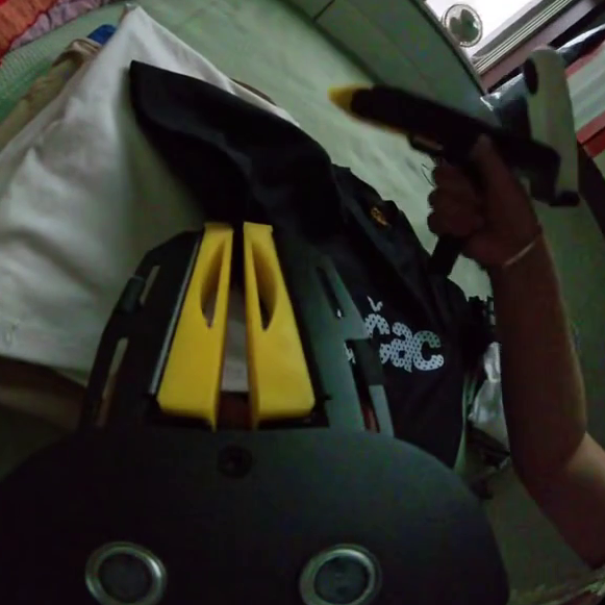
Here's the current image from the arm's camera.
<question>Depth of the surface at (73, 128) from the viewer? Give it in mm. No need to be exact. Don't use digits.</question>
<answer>One hundred twenty-five millimetres</answer>
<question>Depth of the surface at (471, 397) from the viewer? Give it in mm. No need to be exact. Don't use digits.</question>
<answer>Six hundred seventy-eight millimetres</answer>
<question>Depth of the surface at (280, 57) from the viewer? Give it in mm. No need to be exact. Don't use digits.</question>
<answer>Five hundred ninety-one millimetres</answer>
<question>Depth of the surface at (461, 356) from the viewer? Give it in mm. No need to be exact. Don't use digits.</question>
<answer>Six hundred seventy-eight millimetres</answer>
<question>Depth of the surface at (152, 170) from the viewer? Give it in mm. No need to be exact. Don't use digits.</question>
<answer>One hundred seventy-nine millimetres</answer>
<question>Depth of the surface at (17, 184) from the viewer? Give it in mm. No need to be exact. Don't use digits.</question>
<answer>One hundred six millimetres</answer>
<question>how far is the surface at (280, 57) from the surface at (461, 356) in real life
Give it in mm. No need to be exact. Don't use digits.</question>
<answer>Eight hundred eighty-nine millimetres</answer>
